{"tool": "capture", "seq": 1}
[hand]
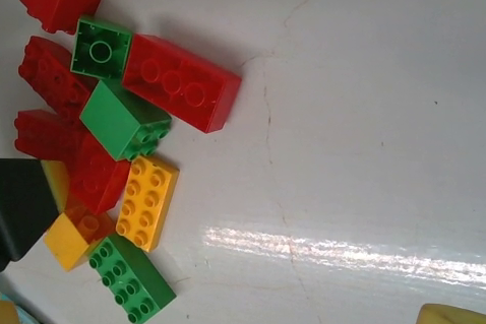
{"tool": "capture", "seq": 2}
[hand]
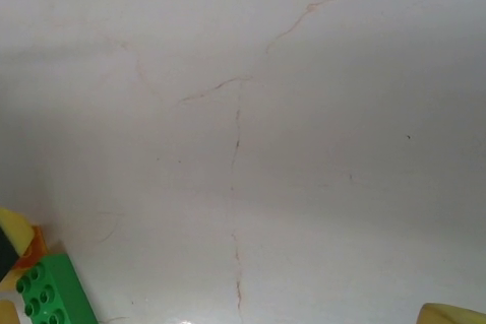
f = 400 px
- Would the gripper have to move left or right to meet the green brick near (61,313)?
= left
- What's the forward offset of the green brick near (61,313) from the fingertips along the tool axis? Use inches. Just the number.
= 4.1
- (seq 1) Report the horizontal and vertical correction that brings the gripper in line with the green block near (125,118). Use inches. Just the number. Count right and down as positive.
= -2.1, 0.0
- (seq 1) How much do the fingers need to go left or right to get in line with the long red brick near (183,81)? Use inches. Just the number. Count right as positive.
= -0.7
